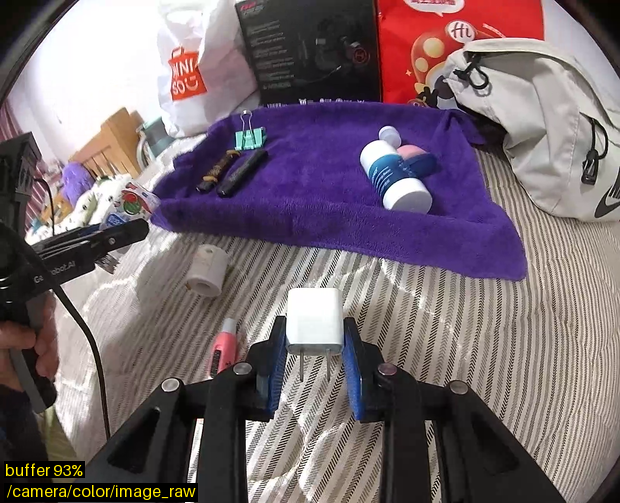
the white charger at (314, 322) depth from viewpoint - 0.105 meters
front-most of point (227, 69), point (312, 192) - point (312, 192)
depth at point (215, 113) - 0.335 meters
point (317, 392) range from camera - 0.125 meters
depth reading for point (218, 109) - 0.330 meters
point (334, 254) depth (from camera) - 0.177 meters
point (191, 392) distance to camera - 0.064 meters
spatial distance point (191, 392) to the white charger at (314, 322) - 0.060 meters
